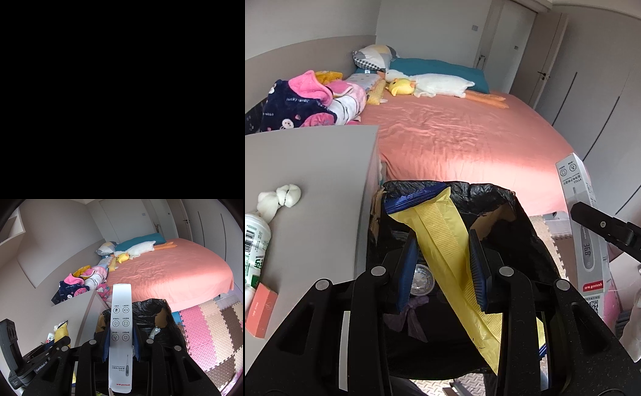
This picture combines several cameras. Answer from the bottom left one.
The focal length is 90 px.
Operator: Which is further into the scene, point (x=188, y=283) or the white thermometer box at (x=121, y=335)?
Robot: Point (x=188, y=283).
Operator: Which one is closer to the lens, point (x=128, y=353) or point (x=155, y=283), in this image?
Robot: Point (x=128, y=353).
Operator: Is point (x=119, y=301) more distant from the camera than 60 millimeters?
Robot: Yes.
